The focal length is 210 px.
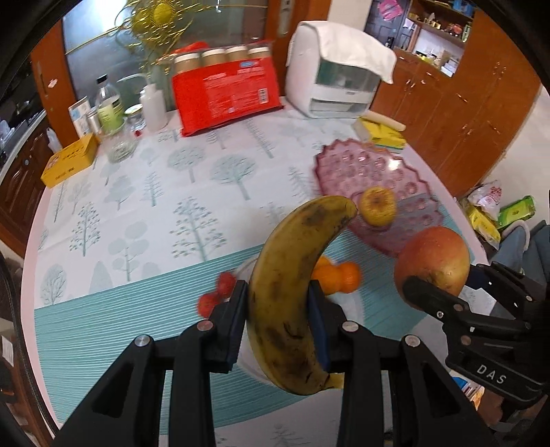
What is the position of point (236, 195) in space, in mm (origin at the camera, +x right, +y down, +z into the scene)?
(-65, -65, 363)

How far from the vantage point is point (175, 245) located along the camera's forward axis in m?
0.301

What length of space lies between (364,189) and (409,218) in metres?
0.112

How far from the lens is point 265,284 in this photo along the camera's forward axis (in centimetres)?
10.2

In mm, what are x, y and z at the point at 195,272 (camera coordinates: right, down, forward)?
(-112, 56, 284)

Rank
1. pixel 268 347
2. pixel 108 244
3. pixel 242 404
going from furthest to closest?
pixel 108 244, pixel 242 404, pixel 268 347

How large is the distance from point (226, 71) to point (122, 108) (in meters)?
0.297

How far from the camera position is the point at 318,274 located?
0.252 meters

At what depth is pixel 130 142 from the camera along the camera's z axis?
1.278 feet

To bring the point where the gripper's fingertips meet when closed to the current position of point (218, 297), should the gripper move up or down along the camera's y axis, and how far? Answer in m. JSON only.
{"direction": "down", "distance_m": 0.045}

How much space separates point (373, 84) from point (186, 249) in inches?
26.90

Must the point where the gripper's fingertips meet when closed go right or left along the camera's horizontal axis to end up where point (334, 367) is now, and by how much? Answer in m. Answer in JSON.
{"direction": "right", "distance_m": 0.023}

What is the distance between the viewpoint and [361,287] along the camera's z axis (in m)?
0.301

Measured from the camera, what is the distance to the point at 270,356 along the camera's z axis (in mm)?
93

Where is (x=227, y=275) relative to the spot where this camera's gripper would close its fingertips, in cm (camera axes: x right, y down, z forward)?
(-5.7, 1.9, 12.7)

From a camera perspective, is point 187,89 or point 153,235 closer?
point 153,235

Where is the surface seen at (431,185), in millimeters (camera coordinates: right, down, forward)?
(456, -138, 474)

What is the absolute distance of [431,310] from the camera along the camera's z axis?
0.330 ft

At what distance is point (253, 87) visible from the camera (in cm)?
43.9

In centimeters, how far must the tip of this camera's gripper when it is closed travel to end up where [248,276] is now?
16.7

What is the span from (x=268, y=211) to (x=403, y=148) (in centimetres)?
46.7

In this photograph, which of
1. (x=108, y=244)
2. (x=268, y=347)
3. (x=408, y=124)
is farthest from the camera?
(x=408, y=124)

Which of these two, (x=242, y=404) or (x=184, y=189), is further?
(x=184, y=189)

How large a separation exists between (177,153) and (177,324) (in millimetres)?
349

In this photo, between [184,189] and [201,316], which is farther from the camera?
[184,189]

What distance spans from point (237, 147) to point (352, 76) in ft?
1.303

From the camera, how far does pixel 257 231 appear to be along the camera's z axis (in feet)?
1.085
